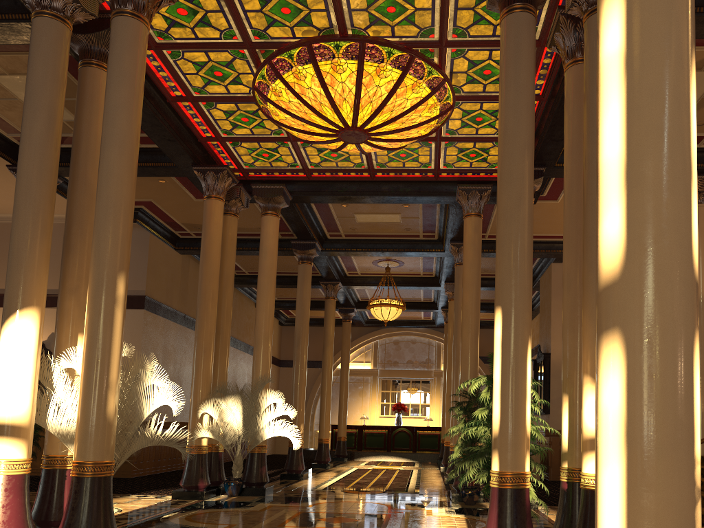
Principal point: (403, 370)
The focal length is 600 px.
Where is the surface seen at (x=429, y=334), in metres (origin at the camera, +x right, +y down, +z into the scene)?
(1.36, -1.65, 27.40)

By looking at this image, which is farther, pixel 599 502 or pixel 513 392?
pixel 513 392

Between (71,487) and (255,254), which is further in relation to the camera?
(255,254)

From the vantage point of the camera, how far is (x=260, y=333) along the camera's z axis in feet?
37.2

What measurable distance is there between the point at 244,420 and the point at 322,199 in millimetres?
4737

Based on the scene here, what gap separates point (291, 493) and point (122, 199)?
688 cm

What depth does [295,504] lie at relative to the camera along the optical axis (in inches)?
389

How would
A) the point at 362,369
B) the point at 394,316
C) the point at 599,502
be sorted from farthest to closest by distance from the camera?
the point at 362,369
the point at 394,316
the point at 599,502

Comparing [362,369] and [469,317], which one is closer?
[469,317]

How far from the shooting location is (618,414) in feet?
6.79

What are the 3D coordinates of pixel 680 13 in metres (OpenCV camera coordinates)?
(0.99, -1.28, 2.15)

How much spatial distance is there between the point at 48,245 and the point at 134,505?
4.77 metres

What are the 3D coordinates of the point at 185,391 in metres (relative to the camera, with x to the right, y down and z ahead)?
(-6.07, 0.60, 16.99)

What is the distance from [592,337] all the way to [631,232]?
3.54 metres

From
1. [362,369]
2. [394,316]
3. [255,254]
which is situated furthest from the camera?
[362,369]

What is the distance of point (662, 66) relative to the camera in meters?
2.12

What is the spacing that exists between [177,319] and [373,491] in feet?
26.1

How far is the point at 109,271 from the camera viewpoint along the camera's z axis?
5.74 meters

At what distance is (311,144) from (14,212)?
15.7 feet

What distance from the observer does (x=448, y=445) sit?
18.4m

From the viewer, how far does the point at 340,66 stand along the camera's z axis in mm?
7695

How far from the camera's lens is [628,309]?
208cm

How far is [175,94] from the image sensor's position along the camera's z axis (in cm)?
894
